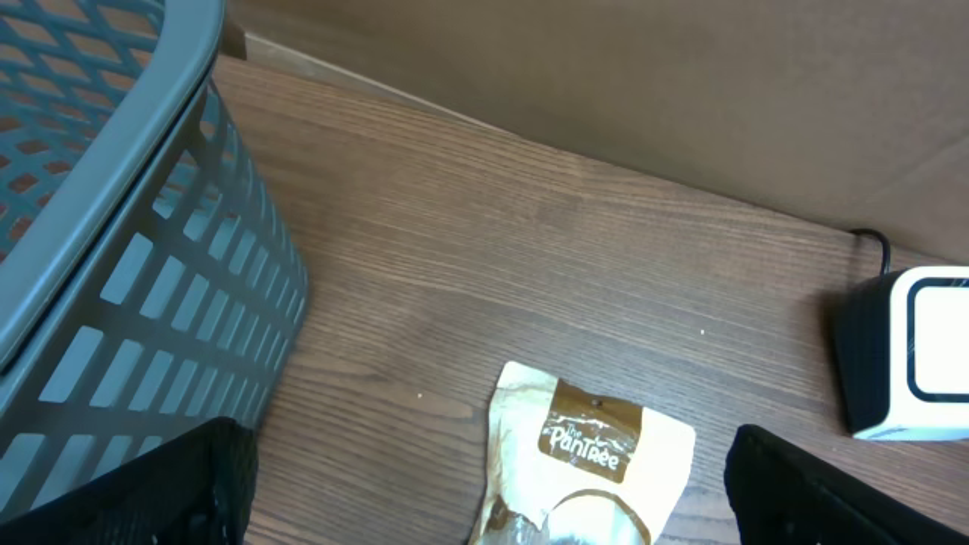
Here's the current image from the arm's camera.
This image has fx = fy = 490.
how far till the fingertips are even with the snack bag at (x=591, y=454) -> Something like 19.2 centimeters.
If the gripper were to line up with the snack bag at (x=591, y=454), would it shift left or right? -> My answer: right.
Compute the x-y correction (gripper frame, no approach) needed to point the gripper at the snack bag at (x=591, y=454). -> Shift 7.7 centimeters to the right and 20.3 centimeters down.
